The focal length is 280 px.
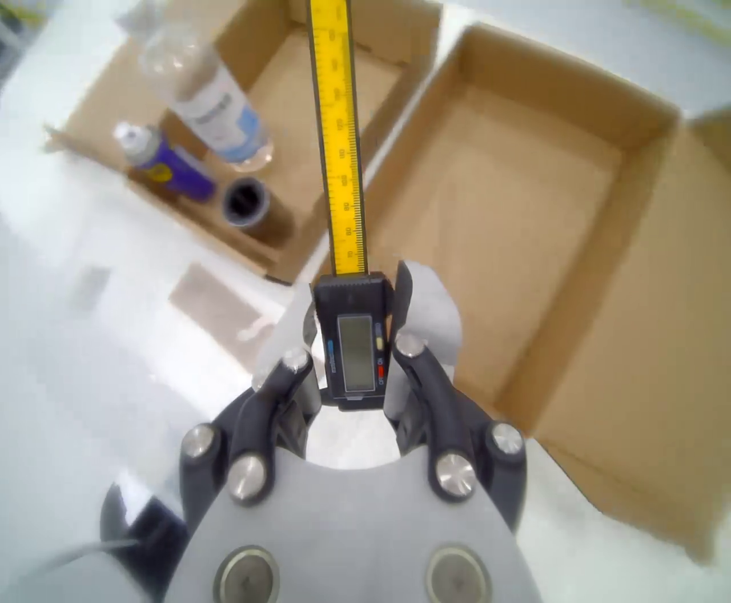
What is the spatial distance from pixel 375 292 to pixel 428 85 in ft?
0.805

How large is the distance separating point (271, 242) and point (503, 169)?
0.885 feet

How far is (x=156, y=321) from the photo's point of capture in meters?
0.340

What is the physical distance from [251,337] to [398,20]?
0.385 metres

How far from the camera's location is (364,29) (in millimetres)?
305

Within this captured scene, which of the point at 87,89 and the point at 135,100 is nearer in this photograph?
the point at 135,100

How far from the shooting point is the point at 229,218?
10.04 inches

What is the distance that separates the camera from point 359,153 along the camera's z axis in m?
0.101

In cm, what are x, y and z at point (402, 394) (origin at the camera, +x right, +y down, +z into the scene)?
(1.5, 3.4, 8.9)

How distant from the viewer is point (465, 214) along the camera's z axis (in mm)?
292

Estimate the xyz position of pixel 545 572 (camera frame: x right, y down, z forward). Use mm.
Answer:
(187, 278, 243)

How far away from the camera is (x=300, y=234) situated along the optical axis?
0.256 m

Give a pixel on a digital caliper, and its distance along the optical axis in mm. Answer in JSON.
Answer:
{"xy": [342, 172], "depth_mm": 102}

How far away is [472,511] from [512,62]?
36.9 cm

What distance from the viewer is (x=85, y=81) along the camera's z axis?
0.412 meters

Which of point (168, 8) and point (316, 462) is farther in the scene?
point (168, 8)

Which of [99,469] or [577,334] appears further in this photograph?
[99,469]

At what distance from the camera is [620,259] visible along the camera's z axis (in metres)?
0.207
